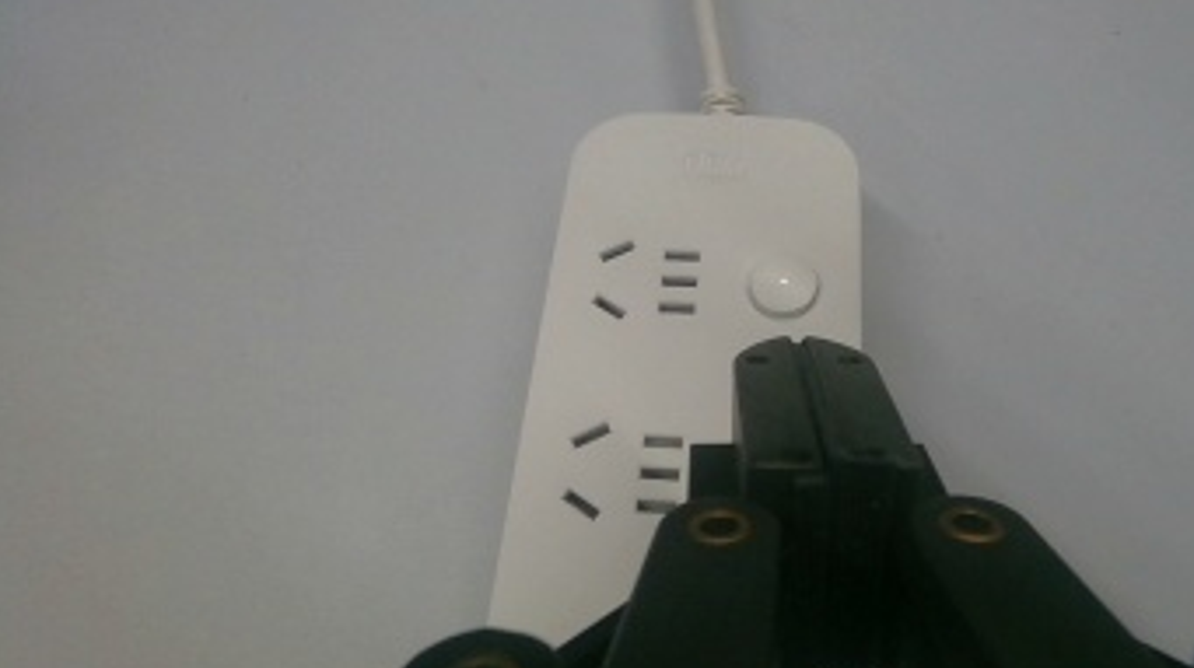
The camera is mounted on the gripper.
width of the round white button at pixel column 782, row 278 in scene (metres): 0.014
distance from the round white button at pixel column 782, row 278 to the white power strip at pixel column 705, row 250 (metres): 0.018
the round white button at pixel column 782, row 278 range from camera (metres): 0.156
